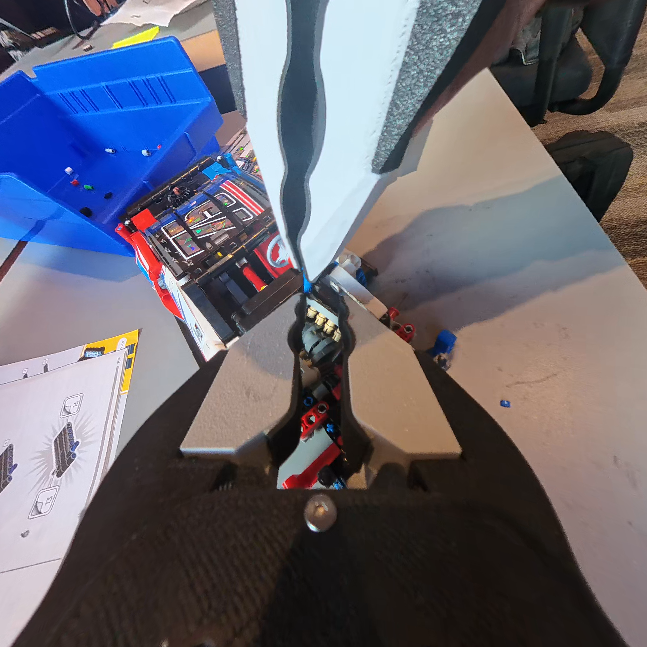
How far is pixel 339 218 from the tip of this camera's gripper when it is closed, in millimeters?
58

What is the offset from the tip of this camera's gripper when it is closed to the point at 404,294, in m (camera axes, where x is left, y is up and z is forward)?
(-0.058, 0.006, 0.042)

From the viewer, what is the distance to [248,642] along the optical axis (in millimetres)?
37

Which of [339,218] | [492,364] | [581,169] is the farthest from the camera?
[581,169]

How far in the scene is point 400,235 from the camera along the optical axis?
0.722 ft

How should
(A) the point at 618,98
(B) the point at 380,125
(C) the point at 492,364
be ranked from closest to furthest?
(B) the point at 380,125, (C) the point at 492,364, (A) the point at 618,98

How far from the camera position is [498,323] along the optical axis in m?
0.17

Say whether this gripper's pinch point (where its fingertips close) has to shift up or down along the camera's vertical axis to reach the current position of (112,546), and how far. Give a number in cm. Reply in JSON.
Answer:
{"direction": "down", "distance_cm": 5.5}

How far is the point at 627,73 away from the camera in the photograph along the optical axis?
1.25 meters

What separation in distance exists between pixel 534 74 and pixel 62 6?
99.1cm

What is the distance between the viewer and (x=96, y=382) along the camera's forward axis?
216mm

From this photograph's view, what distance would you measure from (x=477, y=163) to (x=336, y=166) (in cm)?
22.1

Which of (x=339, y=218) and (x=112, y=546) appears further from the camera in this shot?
(x=339, y=218)

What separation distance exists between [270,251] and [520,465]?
14.5cm

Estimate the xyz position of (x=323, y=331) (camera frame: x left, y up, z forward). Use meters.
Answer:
(0.000, -0.005, 0.152)

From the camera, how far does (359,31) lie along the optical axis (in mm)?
65

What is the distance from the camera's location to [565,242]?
7.31 inches

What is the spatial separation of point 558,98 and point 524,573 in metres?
1.02

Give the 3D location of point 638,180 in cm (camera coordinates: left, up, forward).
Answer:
(-114.0, 51.9, 98.3)

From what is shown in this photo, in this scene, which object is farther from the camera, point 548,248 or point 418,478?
point 548,248

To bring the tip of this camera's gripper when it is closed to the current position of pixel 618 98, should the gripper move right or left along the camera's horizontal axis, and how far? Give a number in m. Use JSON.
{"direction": "right", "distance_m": 1.294}

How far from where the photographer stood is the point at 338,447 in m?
0.14

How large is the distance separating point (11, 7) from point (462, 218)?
810 millimetres

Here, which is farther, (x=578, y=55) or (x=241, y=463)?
(x=578, y=55)

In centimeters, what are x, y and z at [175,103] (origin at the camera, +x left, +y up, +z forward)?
(17.6, 26.1, 32.2)

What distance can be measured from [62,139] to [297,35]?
0.53 m

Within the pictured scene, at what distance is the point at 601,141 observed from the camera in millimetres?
533
